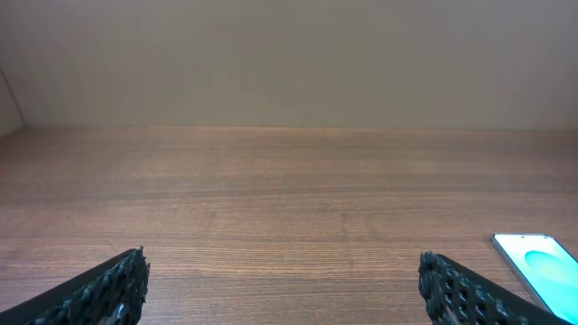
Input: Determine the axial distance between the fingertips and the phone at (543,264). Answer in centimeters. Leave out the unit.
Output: 15.9
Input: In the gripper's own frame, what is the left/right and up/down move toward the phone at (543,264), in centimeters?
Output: right 27.0 / down 16.0
